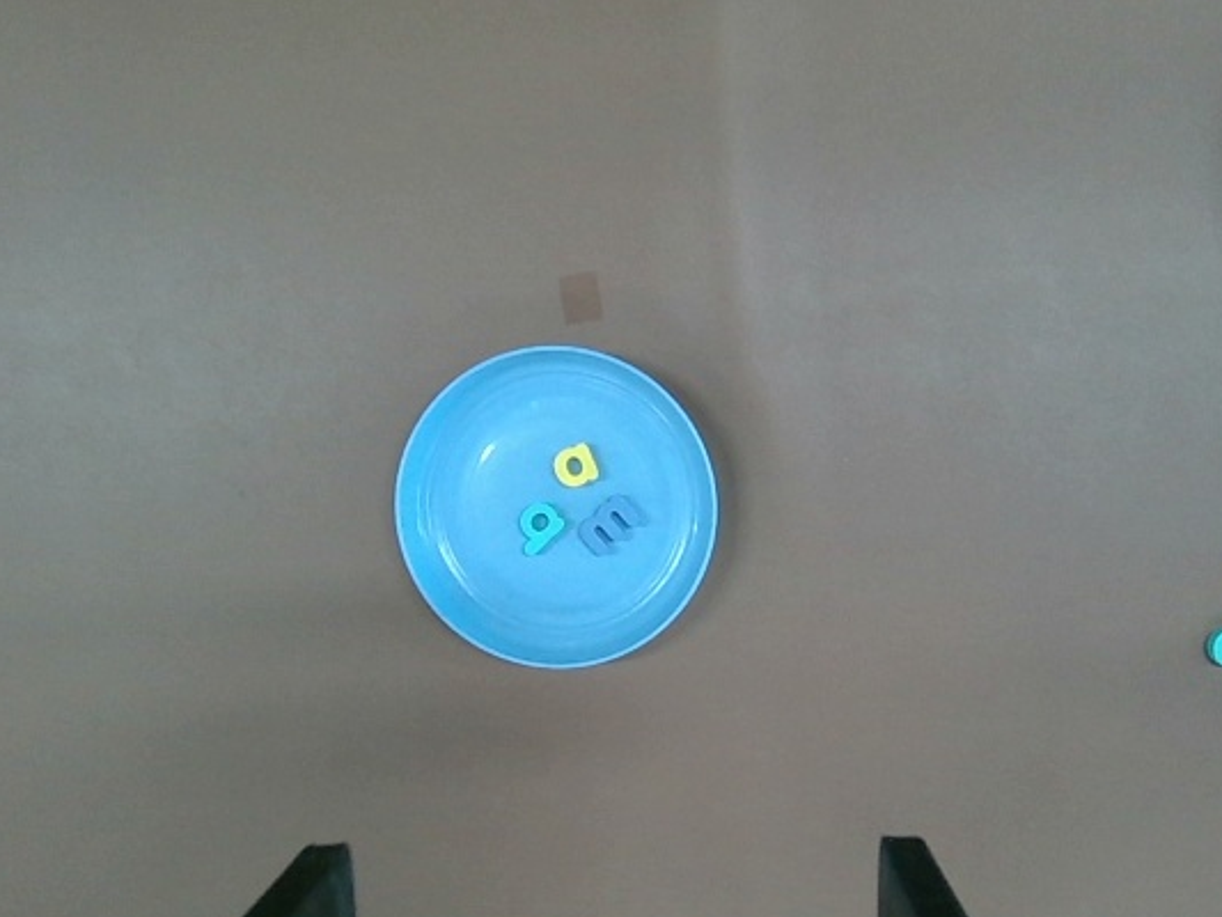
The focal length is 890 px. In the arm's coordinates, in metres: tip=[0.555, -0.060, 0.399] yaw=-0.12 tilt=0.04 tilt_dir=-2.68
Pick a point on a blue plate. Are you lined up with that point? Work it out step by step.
Blue plate: pixel (555, 494)
Where the gripper would land: (684, 550)
Gap right in the image ≈ -0.081 m
Gap up in the image ≈ 0.036 m
Image right, in the arm's axes = (cos(yaw), sin(yaw)) = (cos(-0.12), sin(-0.12)) = (0.993, -0.120)
Image up, in the arm's axes = (-sin(yaw), cos(yaw)) = (0.120, 0.993)
Move = gap right × image right + gap up × image up = -0.081 × (0.993, -0.120) + 0.036 × (0.120, 0.993) = (-0.076, 0.045) m
Goal = tip + move = (0.555, -0.060) + (-0.076, 0.045) = (0.479, -0.015) m
Length of the move = √((-0.076)² + 0.045²) = 0.088 m
Lined up (within 0.02 m)? 0.088 ≥ 0.02, so no
